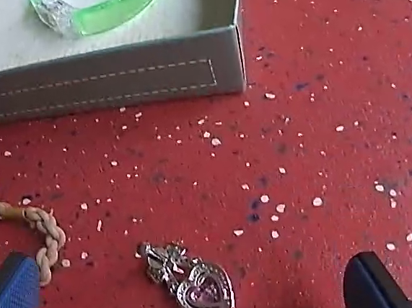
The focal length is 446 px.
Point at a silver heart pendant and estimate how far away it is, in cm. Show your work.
Location: (195, 281)
Edge pixels: (169, 294), (204, 260)
Size in the image = √((204 − 169)² + (294 − 260)²) = 49 px
True size ≈ 1.6 cm
Distance = focal length × true size ÷ size in the image = 446 × 1.6 ÷ 49 = 14.6 cm
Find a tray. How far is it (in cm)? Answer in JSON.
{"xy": [87, 90], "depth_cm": 17.8}
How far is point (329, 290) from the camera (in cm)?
13.1
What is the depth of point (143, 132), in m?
0.181
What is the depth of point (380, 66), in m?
0.172
